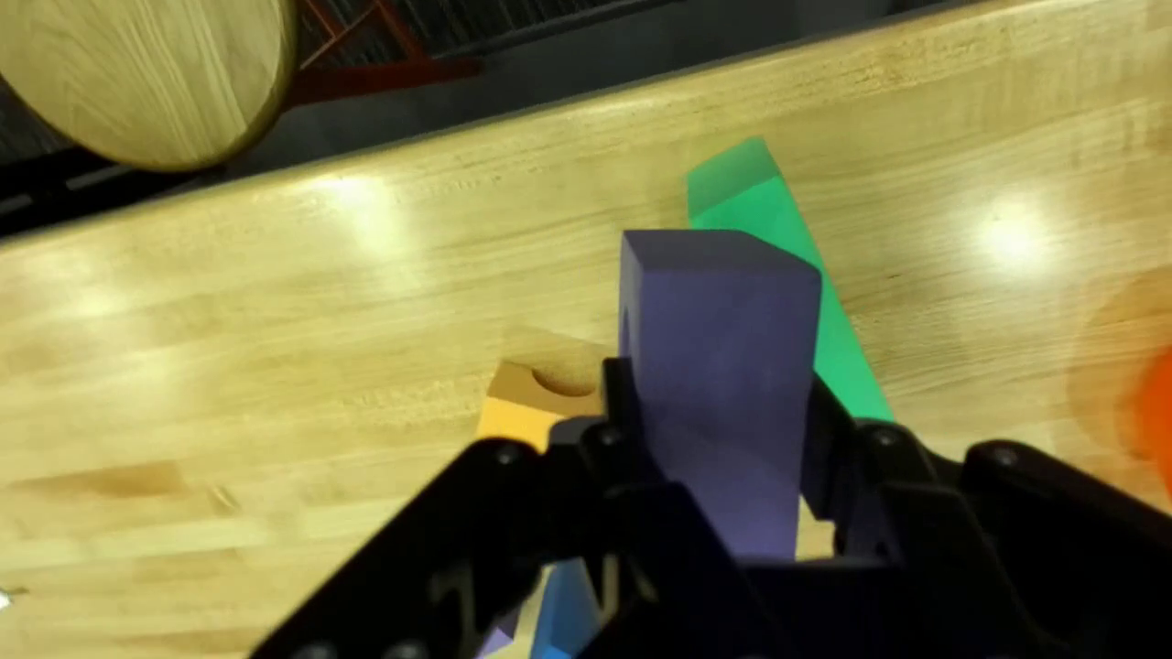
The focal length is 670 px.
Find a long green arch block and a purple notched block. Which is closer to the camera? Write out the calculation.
Long green arch block: pixel (738, 193), depth ≈ 24.3 cm
Purple notched block: pixel (718, 294), depth ≈ 13.8 cm
Comparison: 13.8 < 24.3
Closer: purple notched block
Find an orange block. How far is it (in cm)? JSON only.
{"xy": [523, 410], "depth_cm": 34.4}
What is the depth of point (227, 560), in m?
0.482
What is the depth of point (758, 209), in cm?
24.4
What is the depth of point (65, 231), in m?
0.376
